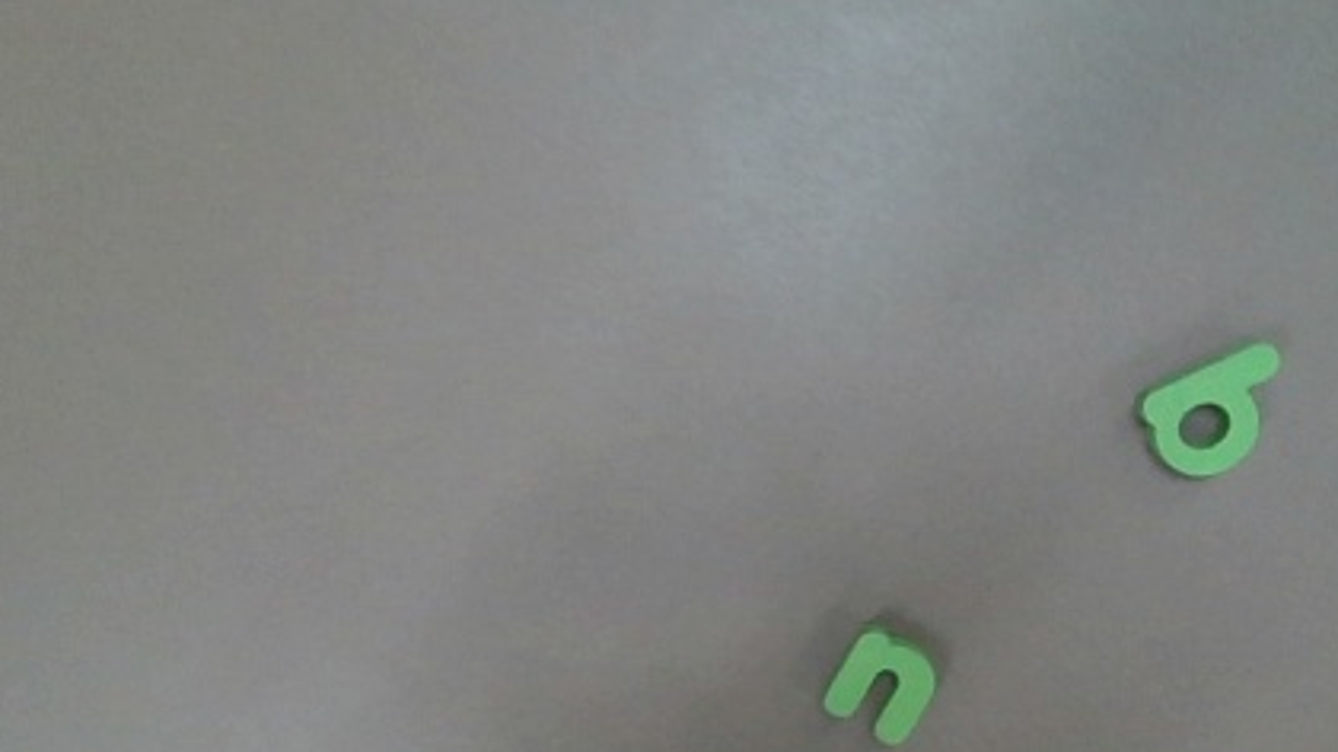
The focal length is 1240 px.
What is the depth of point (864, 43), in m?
0.285
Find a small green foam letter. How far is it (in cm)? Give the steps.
Position in the image: (877, 654)
Endpoints: (842, 663), (925, 709)
Size in pixels = sqrt((925 - 842)^2 + (709 - 663)^2) = 95 px
Real size: about 2.4 cm
Distance from the camera = focal length * real size / size in pixels = 1240 * 2.4 / 95 = 31.3 cm
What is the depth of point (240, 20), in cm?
29.7
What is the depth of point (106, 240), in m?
0.310
